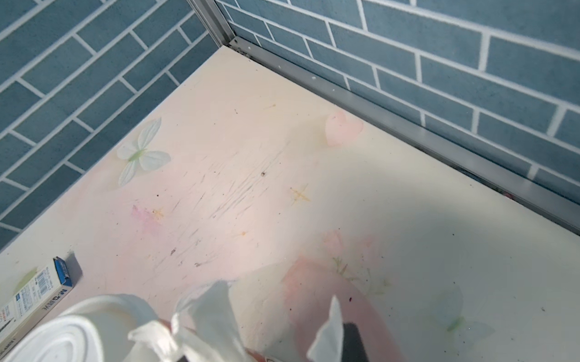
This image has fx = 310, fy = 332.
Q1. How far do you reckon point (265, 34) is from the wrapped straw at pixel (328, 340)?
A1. Estimated: 497 mm.

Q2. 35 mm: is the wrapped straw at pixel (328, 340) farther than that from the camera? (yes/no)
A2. yes

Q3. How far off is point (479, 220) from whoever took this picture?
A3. Depth: 268 mm.

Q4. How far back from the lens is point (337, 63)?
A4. Depth: 395 mm.

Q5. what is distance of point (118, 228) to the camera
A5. Maybe 449 mm.

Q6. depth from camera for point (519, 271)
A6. It's roughly 239 mm from the lens.

